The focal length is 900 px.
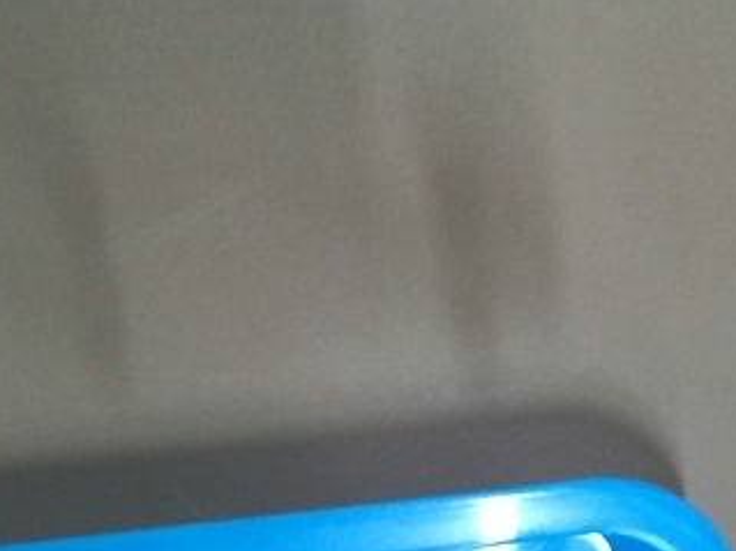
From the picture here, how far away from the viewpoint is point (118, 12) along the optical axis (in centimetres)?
22.5

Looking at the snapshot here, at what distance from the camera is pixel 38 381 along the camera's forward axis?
236 mm

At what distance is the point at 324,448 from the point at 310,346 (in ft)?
0.092

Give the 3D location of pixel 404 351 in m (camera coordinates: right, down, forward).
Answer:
(0.010, 0.020, 0.235)

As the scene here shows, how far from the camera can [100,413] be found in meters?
0.237

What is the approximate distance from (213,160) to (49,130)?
1.60 inches

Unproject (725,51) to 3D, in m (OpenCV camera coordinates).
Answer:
(0.092, -0.057, 0.226)

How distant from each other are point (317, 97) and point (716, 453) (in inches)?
5.65

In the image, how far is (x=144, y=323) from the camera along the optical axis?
0.234 m

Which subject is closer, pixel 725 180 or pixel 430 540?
pixel 430 540

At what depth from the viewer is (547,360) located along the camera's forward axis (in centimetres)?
23.6

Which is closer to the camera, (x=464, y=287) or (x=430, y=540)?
(x=430, y=540)

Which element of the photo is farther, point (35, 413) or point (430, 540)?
point (35, 413)

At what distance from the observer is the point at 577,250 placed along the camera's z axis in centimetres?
23.2

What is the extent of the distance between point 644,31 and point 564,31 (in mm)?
21

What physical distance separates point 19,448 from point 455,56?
0.152 m

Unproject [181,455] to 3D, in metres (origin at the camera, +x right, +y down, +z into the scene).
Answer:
(-0.049, 0.048, 0.239)

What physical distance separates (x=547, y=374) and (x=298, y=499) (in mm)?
75

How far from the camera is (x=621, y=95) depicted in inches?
8.96

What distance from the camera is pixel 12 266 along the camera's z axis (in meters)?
0.232

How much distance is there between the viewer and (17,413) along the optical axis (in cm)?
23.7
